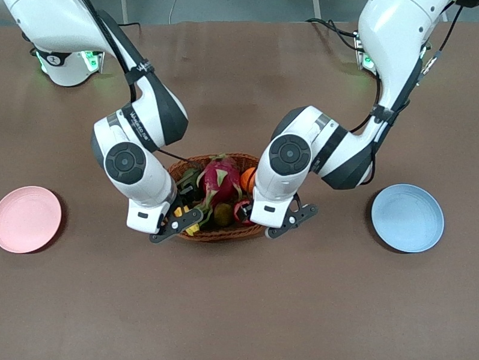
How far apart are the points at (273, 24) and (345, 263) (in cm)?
84.6
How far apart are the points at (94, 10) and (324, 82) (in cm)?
83.5
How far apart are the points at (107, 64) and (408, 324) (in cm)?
120.8
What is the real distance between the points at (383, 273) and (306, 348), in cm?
28.9
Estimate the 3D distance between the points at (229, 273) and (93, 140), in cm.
53.2
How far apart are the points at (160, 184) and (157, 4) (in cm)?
221.9
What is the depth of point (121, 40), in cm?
66.4
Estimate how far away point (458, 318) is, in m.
1.021
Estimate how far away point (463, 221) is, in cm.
111.2
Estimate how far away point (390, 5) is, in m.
0.610
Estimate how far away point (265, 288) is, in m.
1.058
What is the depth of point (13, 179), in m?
1.182
